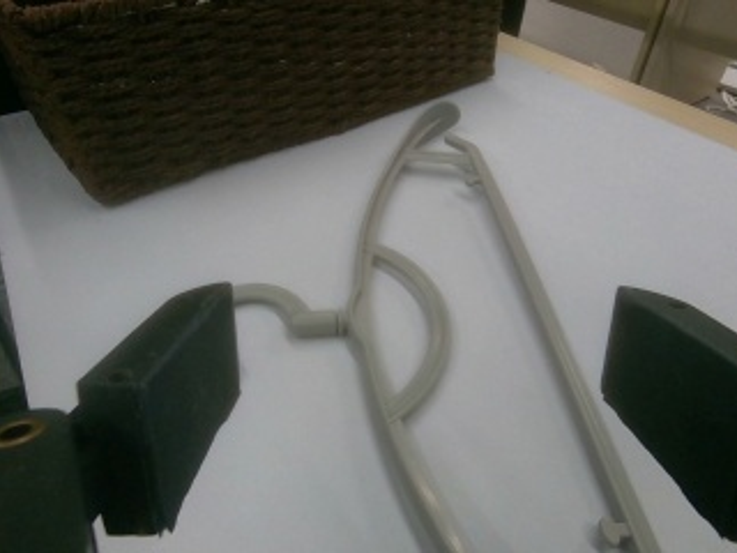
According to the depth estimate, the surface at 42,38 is 26.9cm from the camera.
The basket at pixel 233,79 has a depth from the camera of 34.0cm.
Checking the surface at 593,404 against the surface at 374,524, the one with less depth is the surface at 374,524.
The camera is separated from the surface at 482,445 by 21.6cm.
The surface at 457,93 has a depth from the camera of 46.6cm.
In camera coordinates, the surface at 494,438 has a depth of 21.8cm.
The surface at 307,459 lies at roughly 21.2cm from the camera.
